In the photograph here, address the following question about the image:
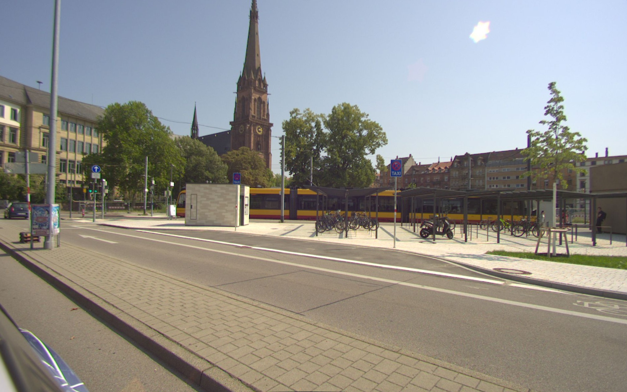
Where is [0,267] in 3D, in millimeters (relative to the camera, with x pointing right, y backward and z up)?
(-6951, -7339, -1579)

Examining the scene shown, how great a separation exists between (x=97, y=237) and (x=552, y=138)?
1772 centimetres

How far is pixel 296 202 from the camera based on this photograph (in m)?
33.2

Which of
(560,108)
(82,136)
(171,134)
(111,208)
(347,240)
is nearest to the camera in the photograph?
(560,108)

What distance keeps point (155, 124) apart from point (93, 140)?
2197 cm

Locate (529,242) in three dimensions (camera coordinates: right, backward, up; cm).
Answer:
(1091, -1609, -227)

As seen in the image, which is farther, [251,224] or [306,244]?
[251,224]

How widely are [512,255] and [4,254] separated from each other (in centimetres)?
1564

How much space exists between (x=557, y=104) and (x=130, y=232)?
790 inches

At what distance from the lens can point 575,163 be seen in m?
10.3

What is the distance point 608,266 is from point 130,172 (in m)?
64.5

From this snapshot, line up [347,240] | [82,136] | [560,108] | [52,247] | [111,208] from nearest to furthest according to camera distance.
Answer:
[52,247] < [560,108] < [347,240] < [111,208] < [82,136]

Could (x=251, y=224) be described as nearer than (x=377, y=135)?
Yes

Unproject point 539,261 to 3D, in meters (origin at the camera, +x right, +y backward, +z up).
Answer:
(6.79, -9.57, -1.91)

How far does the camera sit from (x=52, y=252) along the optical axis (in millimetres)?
8490

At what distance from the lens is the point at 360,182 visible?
58053 millimetres

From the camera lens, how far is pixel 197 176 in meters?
71.2

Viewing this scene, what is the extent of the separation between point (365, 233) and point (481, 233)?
8.05 metres

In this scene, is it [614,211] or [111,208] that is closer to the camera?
[614,211]

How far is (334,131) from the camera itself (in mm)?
61793

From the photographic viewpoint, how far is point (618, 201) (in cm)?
2143

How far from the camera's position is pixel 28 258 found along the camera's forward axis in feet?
25.0

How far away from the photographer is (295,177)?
205 feet
